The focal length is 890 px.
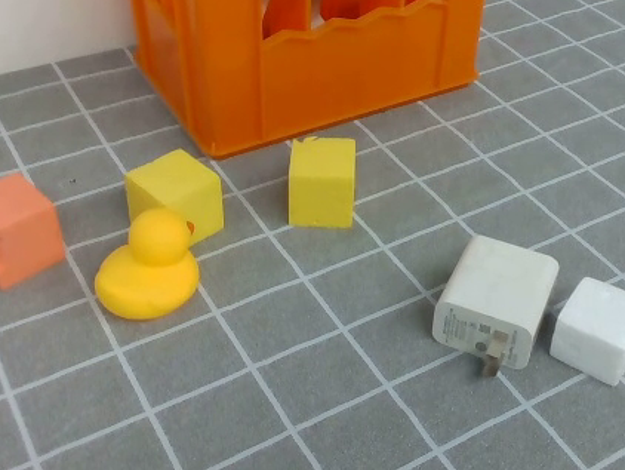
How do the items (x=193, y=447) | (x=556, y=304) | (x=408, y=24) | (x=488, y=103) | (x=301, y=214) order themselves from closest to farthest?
1. (x=193, y=447)
2. (x=556, y=304)
3. (x=301, y=214)
4. (x=408, y=24)
5. (x=488, y=103)

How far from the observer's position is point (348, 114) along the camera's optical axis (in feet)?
1.868

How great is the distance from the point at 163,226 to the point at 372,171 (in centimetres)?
14.8

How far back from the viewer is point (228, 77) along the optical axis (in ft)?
1.672

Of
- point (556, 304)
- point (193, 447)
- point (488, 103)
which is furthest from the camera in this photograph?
point (488, 103)

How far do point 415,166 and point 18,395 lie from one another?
25.4 centimetres

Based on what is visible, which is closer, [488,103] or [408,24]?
[408,24]

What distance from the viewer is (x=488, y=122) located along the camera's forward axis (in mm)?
571

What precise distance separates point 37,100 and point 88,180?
10.0 centimetres

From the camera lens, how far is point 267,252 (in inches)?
19.02

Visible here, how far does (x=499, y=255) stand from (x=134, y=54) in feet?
1.103

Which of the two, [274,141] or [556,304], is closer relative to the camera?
[556,304]

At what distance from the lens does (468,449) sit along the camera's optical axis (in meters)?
0.382

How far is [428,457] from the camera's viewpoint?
1.249 ft

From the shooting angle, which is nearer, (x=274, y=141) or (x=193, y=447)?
(x=193, y=447)

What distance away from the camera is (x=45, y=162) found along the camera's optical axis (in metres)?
0.552

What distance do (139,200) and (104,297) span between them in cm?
5.9

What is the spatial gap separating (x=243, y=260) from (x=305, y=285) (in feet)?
0.130

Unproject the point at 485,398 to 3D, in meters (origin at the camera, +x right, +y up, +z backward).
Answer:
(0.078, -0.073, -0.402)

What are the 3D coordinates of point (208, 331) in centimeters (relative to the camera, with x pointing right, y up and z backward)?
(-5.1, -4.7, -44.3)

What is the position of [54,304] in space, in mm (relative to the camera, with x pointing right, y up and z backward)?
(-129, -35, -461)

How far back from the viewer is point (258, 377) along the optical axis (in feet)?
1.376

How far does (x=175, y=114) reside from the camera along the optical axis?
584 millimetres
